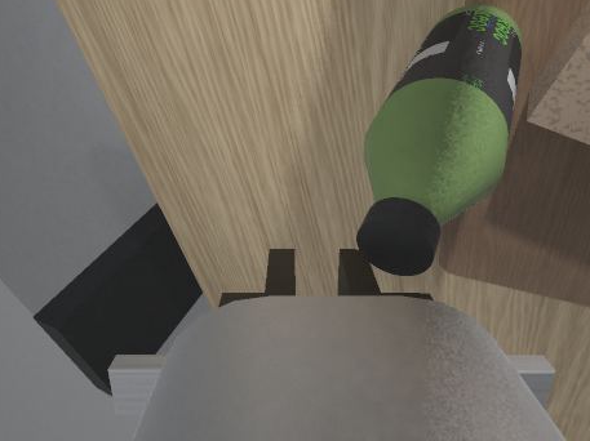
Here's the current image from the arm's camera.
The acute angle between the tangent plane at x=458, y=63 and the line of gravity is 0 degrees.
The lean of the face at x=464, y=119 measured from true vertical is 26 degrees.
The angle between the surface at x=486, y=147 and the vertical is 26 degrees.
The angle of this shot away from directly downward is 50 degrees.
